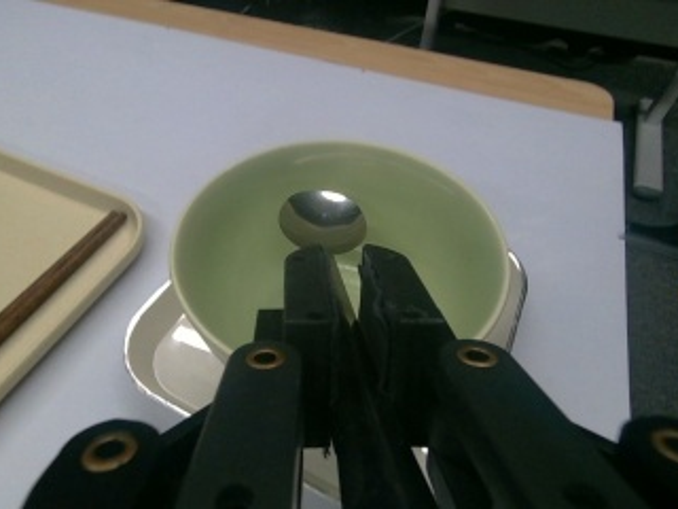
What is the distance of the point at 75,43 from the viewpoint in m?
0.401

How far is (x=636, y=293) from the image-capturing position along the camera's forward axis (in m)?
1.128

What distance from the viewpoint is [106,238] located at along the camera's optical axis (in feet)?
0.811

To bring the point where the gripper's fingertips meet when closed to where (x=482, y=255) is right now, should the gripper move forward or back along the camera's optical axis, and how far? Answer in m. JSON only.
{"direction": "forward", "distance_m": 0.068}

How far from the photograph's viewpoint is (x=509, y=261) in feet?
0.548

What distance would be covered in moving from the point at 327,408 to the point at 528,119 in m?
0.337

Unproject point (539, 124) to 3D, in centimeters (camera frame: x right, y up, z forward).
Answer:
(14.7, 9.7, 35.3)

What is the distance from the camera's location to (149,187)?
0.928ft

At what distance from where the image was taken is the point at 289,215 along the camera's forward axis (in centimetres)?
21.0

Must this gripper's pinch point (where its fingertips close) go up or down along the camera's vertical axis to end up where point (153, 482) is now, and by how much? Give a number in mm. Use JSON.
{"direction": "down", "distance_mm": 20}

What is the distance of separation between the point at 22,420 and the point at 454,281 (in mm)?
191

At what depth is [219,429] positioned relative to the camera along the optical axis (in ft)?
0.180

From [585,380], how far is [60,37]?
19.36 inches

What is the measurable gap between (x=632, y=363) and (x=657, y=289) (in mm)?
241

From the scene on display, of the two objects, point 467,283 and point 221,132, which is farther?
point 221,132

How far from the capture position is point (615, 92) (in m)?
1.689

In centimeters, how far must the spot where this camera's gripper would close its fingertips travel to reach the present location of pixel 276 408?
5.6

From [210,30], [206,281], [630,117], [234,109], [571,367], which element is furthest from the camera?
[630,117]

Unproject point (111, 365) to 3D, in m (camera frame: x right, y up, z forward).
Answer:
(-0.104, -0.051, 0.202)

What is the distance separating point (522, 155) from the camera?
32.6cm

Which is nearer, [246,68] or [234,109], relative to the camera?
[234,109]

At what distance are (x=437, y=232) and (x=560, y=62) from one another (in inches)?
75.69

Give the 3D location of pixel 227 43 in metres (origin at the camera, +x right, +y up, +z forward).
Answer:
(-0.103, 0.193, 0.414)

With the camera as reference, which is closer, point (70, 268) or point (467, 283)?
point (467, 283)

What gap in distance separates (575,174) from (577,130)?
0.180 ft

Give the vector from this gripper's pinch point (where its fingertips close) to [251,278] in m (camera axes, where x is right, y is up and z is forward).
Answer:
(-0.040, -0.005, 0.094)

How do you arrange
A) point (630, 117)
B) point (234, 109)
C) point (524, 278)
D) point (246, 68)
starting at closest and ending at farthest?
point (524, 278) → point (234, 109) → point (246, 68) → point (630, 117)
